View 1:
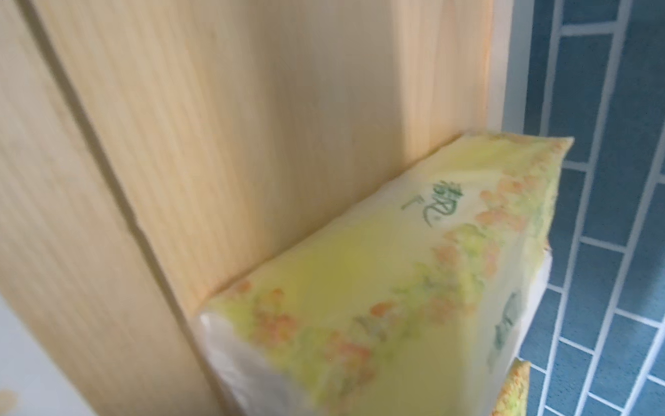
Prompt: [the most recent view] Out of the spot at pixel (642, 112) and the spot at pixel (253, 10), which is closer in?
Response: The spot at pixel (253, 10) is closest.

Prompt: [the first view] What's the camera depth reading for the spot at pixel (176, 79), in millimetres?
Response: Approximately 71 mm.

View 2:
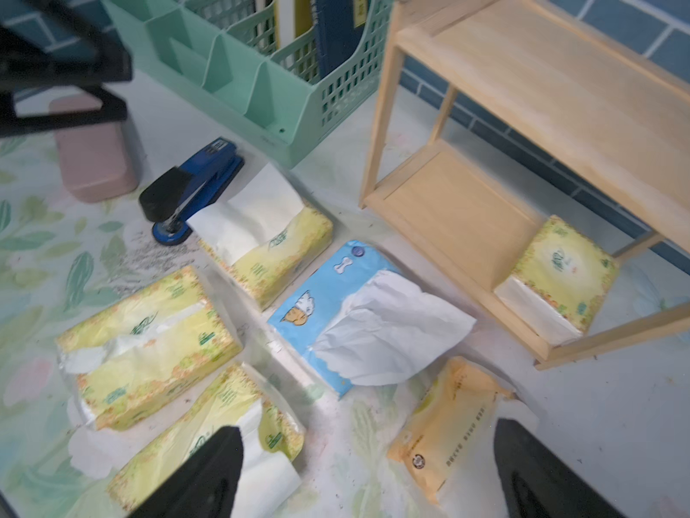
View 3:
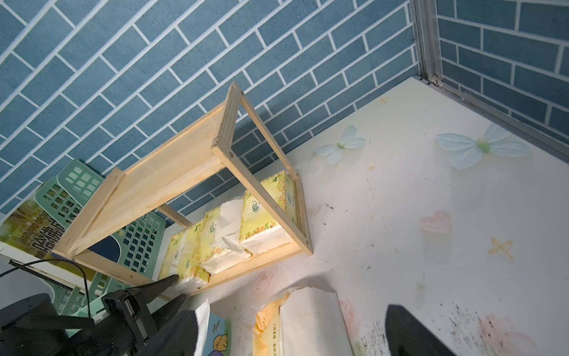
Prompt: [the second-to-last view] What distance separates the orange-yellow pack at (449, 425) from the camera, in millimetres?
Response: Close to 271 mm.

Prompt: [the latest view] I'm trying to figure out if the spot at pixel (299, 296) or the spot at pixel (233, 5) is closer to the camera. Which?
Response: The spot at pixel (299, 296) is the nearer one.

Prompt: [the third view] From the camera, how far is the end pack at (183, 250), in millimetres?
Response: Estimated at 445 mm.

